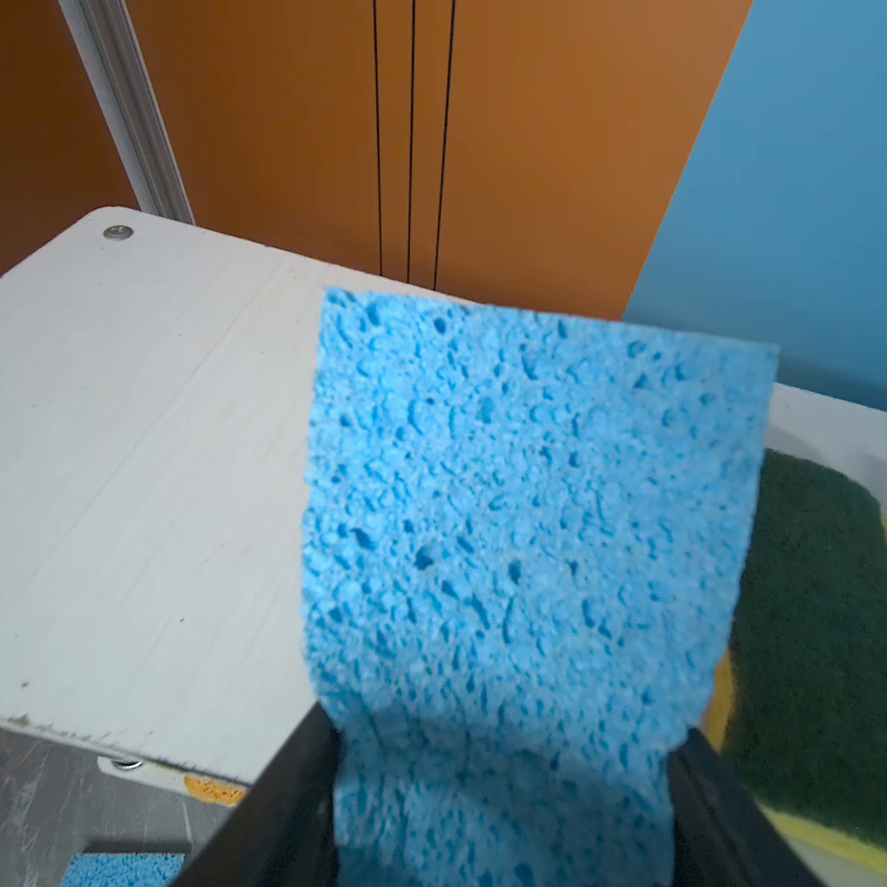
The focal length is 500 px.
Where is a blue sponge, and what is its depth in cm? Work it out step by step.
Pixel: (538, 454)
Opposite edges: (304, 582), (727, 631)
Size in pixels = sqrt((727 - 304)^2 + (631 - 582)^2) = 426 px
Actual size ≈ 7.0 cm
Distance = focal length * actual size / size in pixels = 500 * 7.0 / 426 = 8.2 cm
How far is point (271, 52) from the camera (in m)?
0.467
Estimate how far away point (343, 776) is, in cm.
7.4
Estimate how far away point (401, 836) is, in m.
0.081
